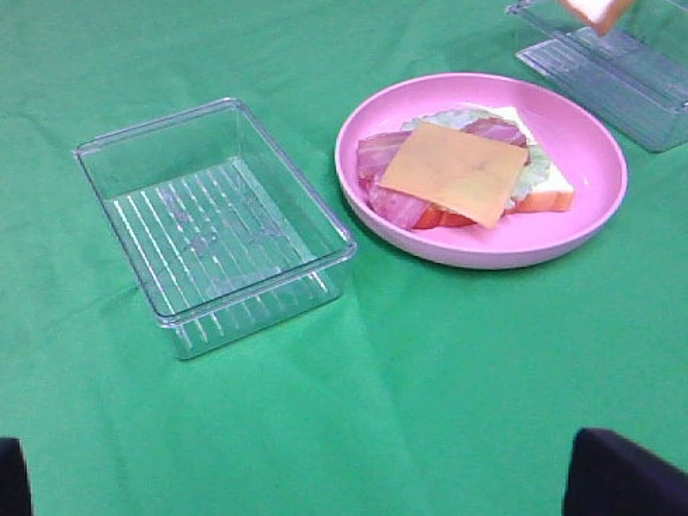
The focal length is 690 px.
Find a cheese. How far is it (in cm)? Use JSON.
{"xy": [456, 169], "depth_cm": 50.6}
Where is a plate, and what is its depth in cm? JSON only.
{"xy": [574, 139], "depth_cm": 54.5}
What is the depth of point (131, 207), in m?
0.535
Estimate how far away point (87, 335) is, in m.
0.455
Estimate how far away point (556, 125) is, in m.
0.557
